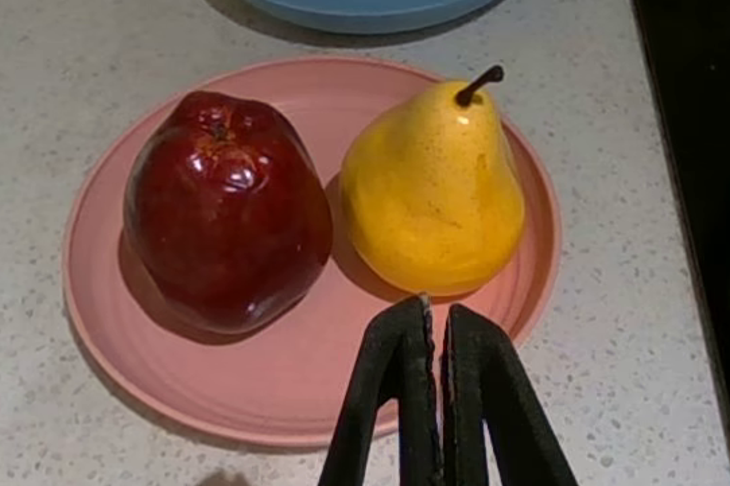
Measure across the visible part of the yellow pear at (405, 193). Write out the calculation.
Actual size ≈ 6.4 cm
Edges: (343, 204), (518, 175)
Size in pixels = √((518 - 343)² + (204 - 175)²) = 177 px
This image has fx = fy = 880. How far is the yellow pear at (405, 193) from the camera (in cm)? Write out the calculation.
Distance = focal length · actual size / size in pixels = 880 · 6.4 / 177 = 31.8 cm
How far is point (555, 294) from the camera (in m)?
0.353
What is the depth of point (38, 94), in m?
0.425
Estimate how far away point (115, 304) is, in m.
0.341
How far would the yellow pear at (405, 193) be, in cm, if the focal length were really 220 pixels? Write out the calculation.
Distance = focal length · actual size / size in pixels = 220 · 6.4 / 177 = 8.0 cm
